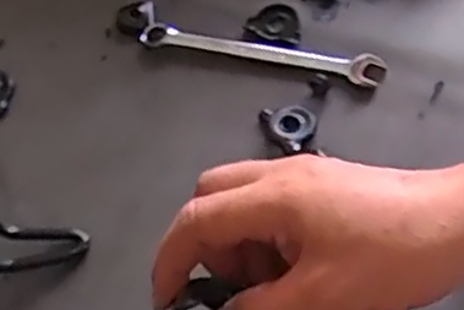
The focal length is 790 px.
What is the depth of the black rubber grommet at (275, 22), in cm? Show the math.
Opposite edges: (243, 26), (300, 26)
Physical span parallel to the image plane ≈ 3.9 cm
Apparent span = 300 − 243 = 57 px
Depth = focal length × physical span ÷ apparent span = 790 × 3.9 ÷ 57 = 54.1 cm
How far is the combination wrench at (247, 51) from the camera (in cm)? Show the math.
Opposite edges: (147, 28), (385, 74)
Physical span parallel to the image plane ≈ 16.5 cm
Apparent span = √((385 − 147)² + (74 − 28)²) = 242 px
Depth = focal length × physical span ÷ apparent span = 790 × 16.5 ÷ 242 = 53.9 cm
